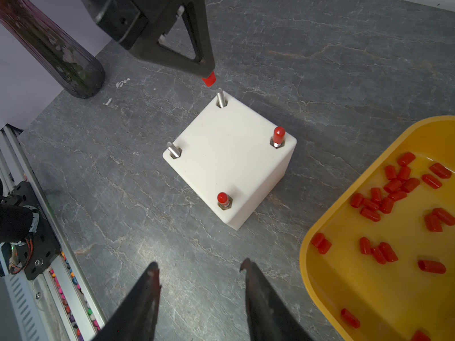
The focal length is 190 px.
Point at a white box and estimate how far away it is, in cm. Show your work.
Location: (230, 161)
Endpoints: (197, 194), (263, 117)
Apparent size = √((263 − 197)² + (194 − 117)²) = 101 px
True size ≈ 10.6 cm
Distance = focal length × true size ÷ apparent size = 190 × 10.6 ÷ 101 = 19.9 cm
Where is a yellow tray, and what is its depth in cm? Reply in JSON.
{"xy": [401, 300], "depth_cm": 21.3}
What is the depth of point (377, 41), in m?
0.324
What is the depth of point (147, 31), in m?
0.106
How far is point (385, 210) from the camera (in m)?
0.238
